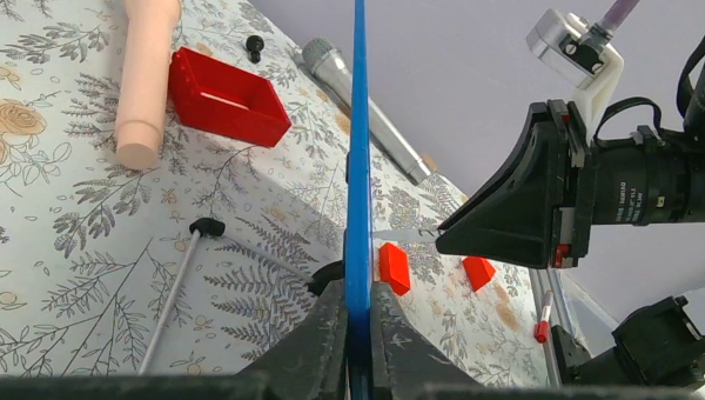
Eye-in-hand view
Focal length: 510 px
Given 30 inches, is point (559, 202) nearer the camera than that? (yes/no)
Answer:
Yes.
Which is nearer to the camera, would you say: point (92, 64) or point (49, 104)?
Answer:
point (49, 104)
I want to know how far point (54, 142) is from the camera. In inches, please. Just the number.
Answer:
12.7
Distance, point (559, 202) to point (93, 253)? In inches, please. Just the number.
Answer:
11.0
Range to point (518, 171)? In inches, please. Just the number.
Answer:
12.9
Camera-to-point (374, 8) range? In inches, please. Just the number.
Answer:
28.3
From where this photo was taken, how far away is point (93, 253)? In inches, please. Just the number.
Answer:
11.3
